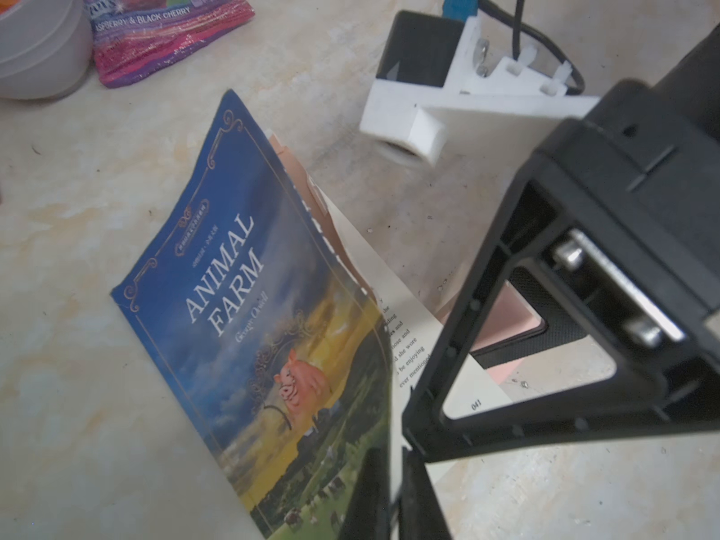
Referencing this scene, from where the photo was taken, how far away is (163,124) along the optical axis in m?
0.243

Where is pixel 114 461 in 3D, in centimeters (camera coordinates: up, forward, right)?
(-9.9, 17.3, -13.5)

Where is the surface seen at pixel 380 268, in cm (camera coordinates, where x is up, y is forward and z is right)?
(0.0, 19.3, 1.4)

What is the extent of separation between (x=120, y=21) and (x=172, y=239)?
0.196 metres

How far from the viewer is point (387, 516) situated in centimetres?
6.5

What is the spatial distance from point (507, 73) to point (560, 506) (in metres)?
0.203

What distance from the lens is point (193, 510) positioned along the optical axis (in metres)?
0.164

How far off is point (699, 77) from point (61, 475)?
1.019 ft

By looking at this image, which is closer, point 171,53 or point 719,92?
point 719,92

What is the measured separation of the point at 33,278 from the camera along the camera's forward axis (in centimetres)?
20.8

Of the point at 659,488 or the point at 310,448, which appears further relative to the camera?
the point at 659,488

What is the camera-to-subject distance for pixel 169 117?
0.245 m

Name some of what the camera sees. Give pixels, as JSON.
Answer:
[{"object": "pink sticky note", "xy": [509, 318]}, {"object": "page", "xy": [473, 403]}]

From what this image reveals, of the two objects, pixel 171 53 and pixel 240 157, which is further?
pixel 171 53

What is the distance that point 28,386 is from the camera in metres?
0.188

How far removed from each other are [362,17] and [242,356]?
28.1cm

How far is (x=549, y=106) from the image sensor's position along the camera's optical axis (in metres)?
0.084

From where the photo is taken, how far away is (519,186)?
6.0 cm
